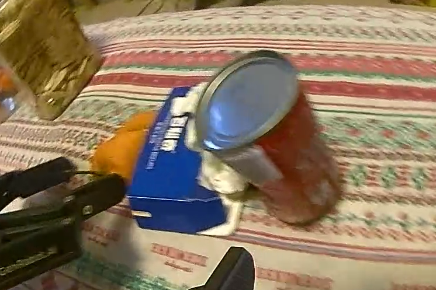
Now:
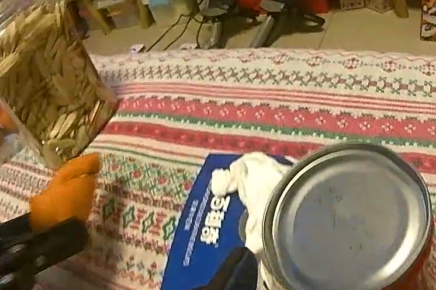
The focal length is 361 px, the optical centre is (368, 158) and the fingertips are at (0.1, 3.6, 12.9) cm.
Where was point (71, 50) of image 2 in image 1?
[62, 16]
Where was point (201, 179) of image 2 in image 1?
[165, 106]
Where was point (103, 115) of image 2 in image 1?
[89, 71]
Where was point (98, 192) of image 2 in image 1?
[84, 129]
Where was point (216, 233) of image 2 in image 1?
[174, 143]
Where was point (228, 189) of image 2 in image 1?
[185, 110]
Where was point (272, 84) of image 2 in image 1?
[229, 35]
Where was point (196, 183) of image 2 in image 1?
[161, 110]
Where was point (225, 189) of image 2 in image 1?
[182, 111]
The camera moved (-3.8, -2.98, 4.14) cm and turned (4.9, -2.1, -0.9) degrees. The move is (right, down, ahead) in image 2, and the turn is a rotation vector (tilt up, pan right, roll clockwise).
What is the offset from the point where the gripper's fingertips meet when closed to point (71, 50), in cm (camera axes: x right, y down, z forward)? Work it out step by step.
In image 1: (62, 16)
Lens distortion: too large to triangulate
Estimated depth ≈ 19.0 cm
Right of the camera ≈ -22.0 cm
Down from the camera ≈ -8.0 cm
From the fingertips = (right, down, depth) − fingertips = (-22.0, -8.0, 19.0) − (0.1, 3.6, 12.9) = (-22.1, -11.6, 6.1) cm
Is that point where the fingertips would close? no
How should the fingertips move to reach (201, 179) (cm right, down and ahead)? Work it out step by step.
In image 1: (165, 106)
Lens distortion: too large to triangulate
Estimated depth ≈ 17.8 cm
Right of the camera ≈ -8.9 cm
Down from the camera ≈ 1.1 cm
From the fingertips = (right, down, depth) − fingertips = (-8.9, 1.1, 17.8) − (0.1, 3.6, 12.9) = (-9.0, -2.5, 4.9) cm
Is that point where the fingertips would close? no
